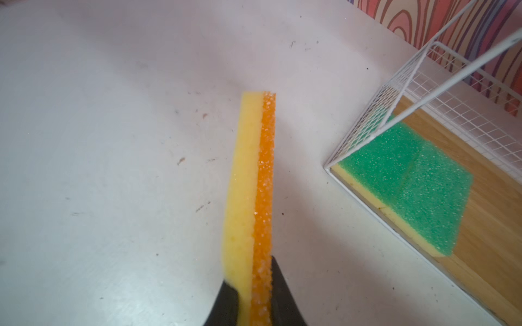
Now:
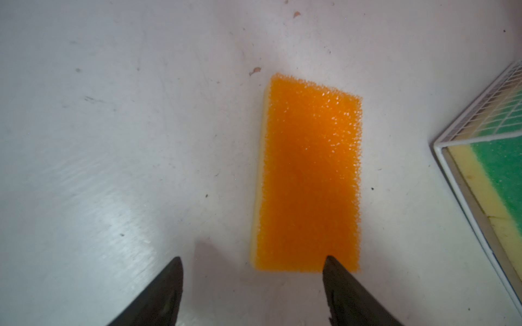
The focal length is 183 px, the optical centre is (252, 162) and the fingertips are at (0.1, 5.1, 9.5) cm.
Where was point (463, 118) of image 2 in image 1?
[344, 141]
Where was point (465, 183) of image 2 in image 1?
[353, 189]
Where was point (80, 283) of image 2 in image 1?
out of view
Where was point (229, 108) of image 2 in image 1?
[166, 191]
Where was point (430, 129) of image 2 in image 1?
[322, 156]
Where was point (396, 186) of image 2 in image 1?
[302, 206]
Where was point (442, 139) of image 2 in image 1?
[329, 161]
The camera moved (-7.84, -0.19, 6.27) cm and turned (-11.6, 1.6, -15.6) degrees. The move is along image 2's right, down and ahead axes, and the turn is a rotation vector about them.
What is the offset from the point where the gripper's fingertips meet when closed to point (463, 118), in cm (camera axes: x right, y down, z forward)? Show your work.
In image 1: (344, 141)
Lens distortion: small
Without the rotation = (344, 141) rotated by (11.6, -1.6, 15.6) degrees = (348, 129)
Parallax in x = 348 - 463 = -115 px
Pixels from centre = 348 - 252 = 96 px
Depth = (focal length × move right - pixels from centre × move ahead) / parallax = (183 × (-7.84) - 96 × 6.27) / (-115) = (-1434.72 - 601.92) / (-115) = -2036.64 / (-115) = 17.7 cm
Right of the camera ≈ 20.5 cm
Down from the camera ≈ -4.0 cm
Offset = (right, down, depth) - fingertips = (20.5, -4.0, 17.7) - (0.1, 5.1, 9.5) = (20.4, -9.1, 8.2) cm
Between the fingers? no
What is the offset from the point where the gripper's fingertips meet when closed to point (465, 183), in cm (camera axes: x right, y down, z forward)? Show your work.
In image 1: (353, 189)
Lens distortion: small
Without the rotation = (353, 189) rotated by (11.6, -1.6, 15.6) degrees = (339, 177)
Parallax in x = 339 - 465 = -126 px
Pixels from centre = 339 - 252 = 87 px
Depth = (focal length × move right - pixels from centre × move ahead) / parallax = (183 × (-7.84) - 87 × 6.27) / (-126) = (-1434.72 - 545.49) / (-126) = -1980.21 / (-126) = 15.7 cm
Right of the camera ≈ 18.4 cm
Down from the camera ≈ 1.7 cm
Offset = (right, down, depth) - fingertips = (18.4, 1.7, 15.7) - (0.1, 5.1, 9.5) = (18.3, -3.4, 6.2) cm
Between the fingers? no
